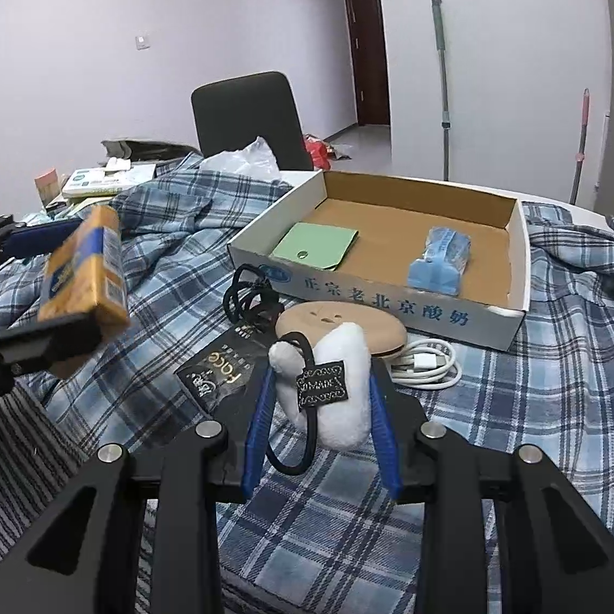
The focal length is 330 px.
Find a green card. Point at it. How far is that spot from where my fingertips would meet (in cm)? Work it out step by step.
Where the fingertips would meet: pixel (318, 372), depth ≈ 12.9 cm
Green card: pixel (314, 245), depth ≈ 32.1 cm
Ahead = object depth - fingertip depth = 32.1 - 12.9 = 19.2 cm
Right of the fingertips ≈ -0.2 cm
Down from the fingertips ≈ -7.1 cm
Distance = √(ahead² + right² + down²) = √(19.2² + (-0.2)² + (-7.1)²) = 20.5 cm
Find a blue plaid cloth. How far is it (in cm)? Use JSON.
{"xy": [588, 353], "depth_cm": 17.8}
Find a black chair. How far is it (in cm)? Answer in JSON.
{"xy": [247, 115], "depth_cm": 99.9}
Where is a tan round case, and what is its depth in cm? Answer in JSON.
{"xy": [376, 330], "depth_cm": 19.1}
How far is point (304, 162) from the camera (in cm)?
122.0
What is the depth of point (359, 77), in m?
3.509
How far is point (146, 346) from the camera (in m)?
0.246
